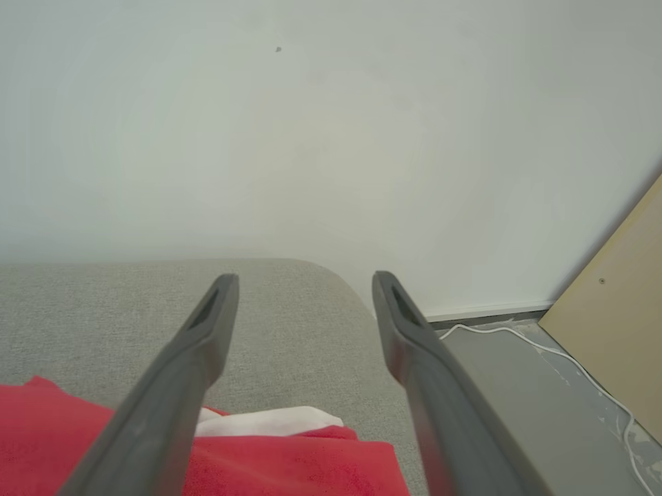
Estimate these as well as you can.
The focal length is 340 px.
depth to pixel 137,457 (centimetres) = 5.5
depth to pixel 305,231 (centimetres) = 47.0
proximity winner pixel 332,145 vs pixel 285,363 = pixel 285,363
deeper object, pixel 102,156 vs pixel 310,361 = pixel 102,156
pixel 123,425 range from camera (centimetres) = 5.9
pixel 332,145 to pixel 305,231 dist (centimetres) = 11.9
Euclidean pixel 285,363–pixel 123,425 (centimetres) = 19.5
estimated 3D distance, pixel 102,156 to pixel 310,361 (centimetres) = 30.1
